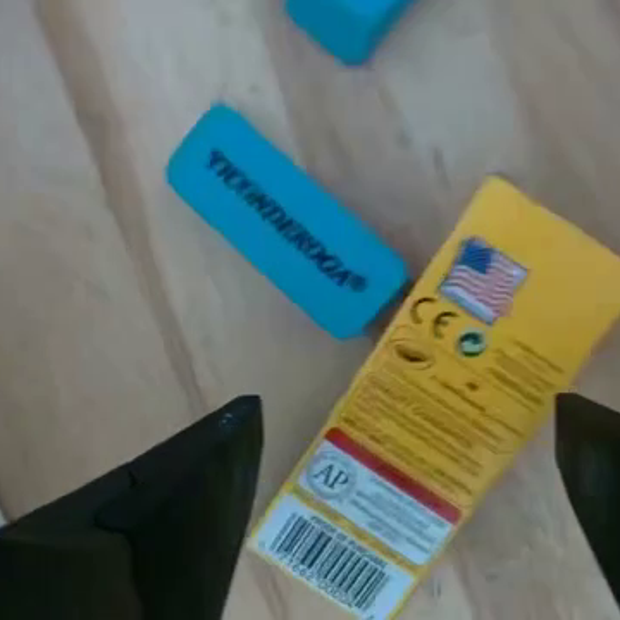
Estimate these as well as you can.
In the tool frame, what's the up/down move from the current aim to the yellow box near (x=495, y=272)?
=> up by 27 millimetres
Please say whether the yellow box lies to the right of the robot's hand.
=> yep
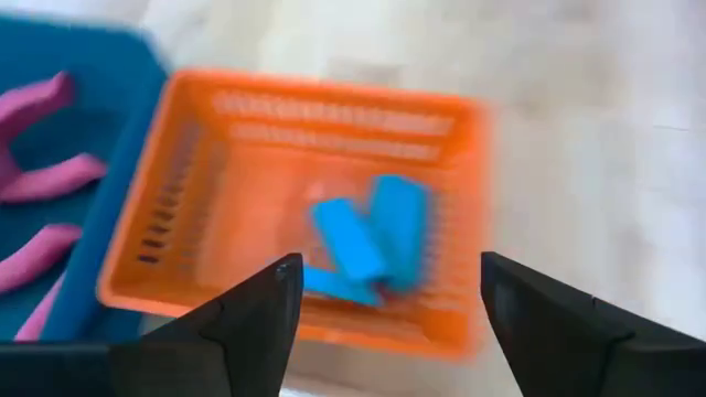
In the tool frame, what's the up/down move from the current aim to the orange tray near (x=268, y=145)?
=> up by 14 millimetres
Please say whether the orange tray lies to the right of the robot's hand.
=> nope
